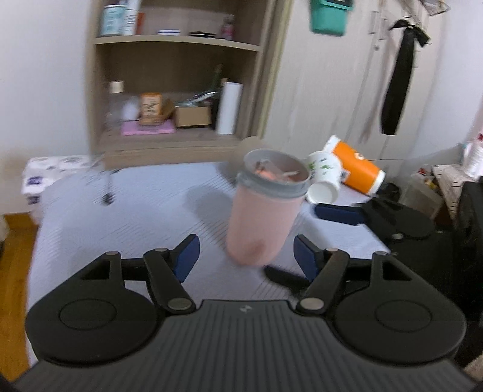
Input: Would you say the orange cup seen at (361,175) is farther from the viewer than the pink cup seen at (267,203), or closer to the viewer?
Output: farther
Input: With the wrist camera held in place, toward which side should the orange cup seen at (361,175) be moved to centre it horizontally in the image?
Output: left
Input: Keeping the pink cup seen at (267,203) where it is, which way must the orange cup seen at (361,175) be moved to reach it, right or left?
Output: left
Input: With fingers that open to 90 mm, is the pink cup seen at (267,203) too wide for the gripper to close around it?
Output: No.
